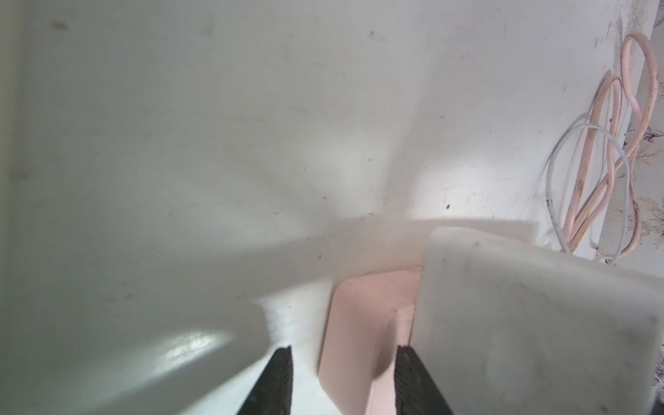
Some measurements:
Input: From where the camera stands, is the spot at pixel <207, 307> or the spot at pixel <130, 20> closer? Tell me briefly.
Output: The spot at pixel <130, 20> is closer.
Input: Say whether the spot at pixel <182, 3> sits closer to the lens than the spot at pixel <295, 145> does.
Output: Yes
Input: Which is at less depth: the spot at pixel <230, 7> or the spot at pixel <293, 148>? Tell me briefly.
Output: The spot at pixel <230, 7>, by the look of it.
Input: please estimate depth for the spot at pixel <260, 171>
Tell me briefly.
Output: Maybe 8.7 cm.
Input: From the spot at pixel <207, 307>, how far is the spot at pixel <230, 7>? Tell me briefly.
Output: It comes to 7.2 cm.
